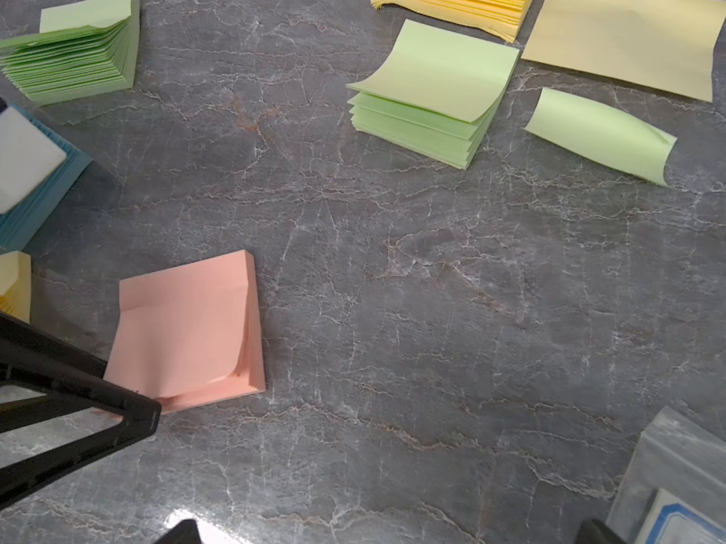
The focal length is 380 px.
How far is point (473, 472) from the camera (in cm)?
18.4
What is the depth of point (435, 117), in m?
0.22
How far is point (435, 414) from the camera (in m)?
0.19
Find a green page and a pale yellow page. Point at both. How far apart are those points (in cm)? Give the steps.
Green page: at (581, 123), depth ≈ 21.8 cm
Pale yellow page: at (644, 42), depth ≈ 23.0 cm
Difference in the image plane ≈ 6.9 cm
Depth difference = 23.0 - 21.8 = 1.2 cm
Distance = √(difference in the image plane² + depth difference²) = √(6.9² + 1.2²) = 7.0 cm
